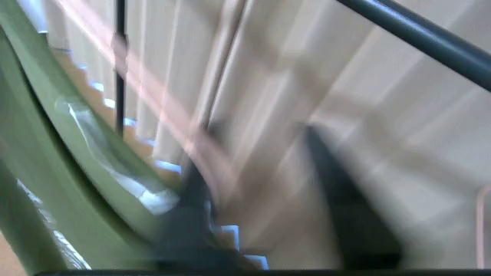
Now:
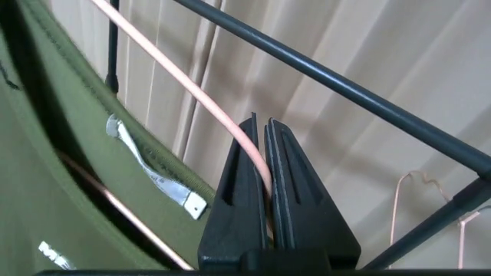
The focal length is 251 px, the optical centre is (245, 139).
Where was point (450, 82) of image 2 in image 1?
out of view
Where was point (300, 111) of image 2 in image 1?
[350, 93]
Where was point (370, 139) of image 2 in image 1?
[442, 134]
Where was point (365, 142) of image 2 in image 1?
[434, 137]
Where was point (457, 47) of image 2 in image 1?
out of view
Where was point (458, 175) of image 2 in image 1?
out of view
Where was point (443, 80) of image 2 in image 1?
out of view
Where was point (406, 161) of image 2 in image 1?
[487, 165]
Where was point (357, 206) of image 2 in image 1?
[404, 208]
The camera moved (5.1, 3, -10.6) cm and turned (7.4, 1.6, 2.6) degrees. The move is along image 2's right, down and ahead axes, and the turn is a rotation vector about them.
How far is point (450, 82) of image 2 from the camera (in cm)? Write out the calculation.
Match in image 1: out of view, so can't triangulate
Estimated depth ~ 40.2 cm
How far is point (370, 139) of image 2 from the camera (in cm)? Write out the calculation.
Match in image 1: (442, 134)
Lens distortion: small
Without the rotation = (442, 134) rotated by (-7.4, -1.6, -2.6) degrees = (432, 158)
Parallax in x = 432 - 370 = 62 px
Pixels from centre = 432 - 245 = 187 px
Depth = (focal length * move right - pixels from centre * move ahead) / parallax = (251 * 5.1 - 187 * (-10.6)) / 62 = (1280.1 - (-1982.2)) / 62 = 3262.3 / 62 = 52.6 cm
